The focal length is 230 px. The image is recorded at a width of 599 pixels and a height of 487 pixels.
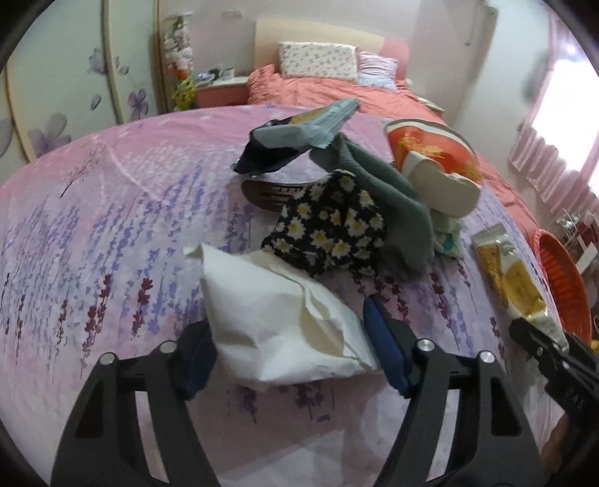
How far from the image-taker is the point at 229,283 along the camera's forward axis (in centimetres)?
8.3

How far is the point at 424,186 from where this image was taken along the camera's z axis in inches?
4.70

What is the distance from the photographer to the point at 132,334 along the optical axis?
0.352ft

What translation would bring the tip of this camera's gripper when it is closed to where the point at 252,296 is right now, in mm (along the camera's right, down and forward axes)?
(-17, -16, -47)

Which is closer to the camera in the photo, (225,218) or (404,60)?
(225,218)

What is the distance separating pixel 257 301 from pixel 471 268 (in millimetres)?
188

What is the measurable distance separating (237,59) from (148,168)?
6.810 ft

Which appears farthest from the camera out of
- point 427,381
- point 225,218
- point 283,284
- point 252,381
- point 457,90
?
point 457,90

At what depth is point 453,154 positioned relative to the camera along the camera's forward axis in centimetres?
13.2

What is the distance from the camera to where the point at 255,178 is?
0.204 m

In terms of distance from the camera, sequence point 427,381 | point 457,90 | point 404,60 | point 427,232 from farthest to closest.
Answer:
point 457,90 → point 404,60 → point 427,232 → point 427,381

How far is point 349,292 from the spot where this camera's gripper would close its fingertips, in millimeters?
35

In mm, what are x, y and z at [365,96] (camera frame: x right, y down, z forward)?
(493, -1091, 1386)

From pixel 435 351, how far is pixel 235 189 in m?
0.188

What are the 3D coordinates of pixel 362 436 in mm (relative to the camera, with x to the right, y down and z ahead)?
(34, 102, 87)

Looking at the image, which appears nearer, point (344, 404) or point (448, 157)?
point (344, 404)

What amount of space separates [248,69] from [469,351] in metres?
2.314

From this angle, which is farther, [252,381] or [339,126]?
[339,126]

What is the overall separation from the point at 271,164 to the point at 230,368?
14.6 centimetres

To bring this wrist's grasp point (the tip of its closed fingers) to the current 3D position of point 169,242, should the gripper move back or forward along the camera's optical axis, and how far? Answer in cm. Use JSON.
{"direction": "forward", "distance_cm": 2.3}

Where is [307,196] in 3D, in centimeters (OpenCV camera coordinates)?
(0.4, -2.5, 11.8)

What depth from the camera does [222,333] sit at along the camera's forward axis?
7.7cm

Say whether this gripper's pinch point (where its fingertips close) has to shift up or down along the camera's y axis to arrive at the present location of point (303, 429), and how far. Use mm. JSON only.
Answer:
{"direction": "down", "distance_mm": 59}

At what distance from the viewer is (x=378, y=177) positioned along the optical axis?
0.125 meters

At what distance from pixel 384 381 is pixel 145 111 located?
83.34 inches

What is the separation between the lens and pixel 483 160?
1036mm

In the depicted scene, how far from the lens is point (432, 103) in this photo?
6.293 ft
